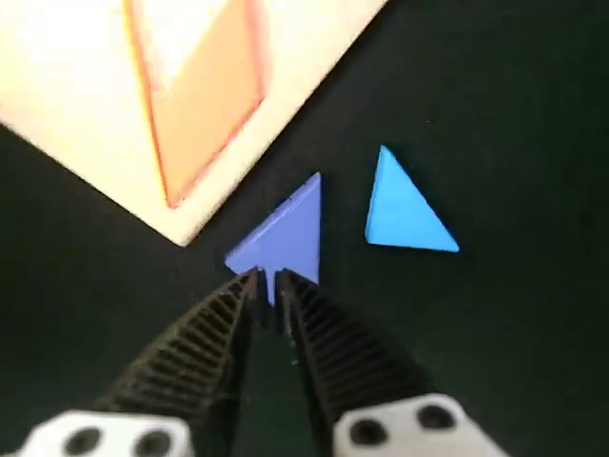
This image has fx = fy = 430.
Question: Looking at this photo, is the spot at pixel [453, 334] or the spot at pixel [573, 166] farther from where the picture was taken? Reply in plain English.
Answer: Given the spot at pixel [453, 334] and the spot at pixel [573, 166], the farther one from the lens is the spot at pixel [453, 334].

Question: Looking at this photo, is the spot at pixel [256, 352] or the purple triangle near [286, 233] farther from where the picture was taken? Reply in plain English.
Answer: Given the spot at pixel [256, 352] and the purple triangle near [286, 233], the farther one from the lens is the spot at pixel [256, 352].

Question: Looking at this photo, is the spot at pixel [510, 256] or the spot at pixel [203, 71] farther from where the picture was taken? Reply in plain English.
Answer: Given the spot at pixel [510, 256] and the spot at pixel [203, 71], the farther one from the lens is the spot at pixel [510, 256].

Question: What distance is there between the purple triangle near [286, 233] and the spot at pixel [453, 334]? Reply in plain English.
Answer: In the real scene, the purple triangle near [286, 233] and the spot at pixel [453, 334] are separated by 8.5 cm, point to point.

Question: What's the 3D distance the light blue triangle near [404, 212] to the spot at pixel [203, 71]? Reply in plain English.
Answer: Measured point to point, the light blue triangle near [404, 212] and the spot at pixel [203, 71] are 8.2 cm apart.

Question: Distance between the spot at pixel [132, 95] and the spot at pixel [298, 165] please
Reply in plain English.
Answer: The distance from the spot at pixel [132, 95] to the spot at pixel [298, 165] is 5.9 cm.

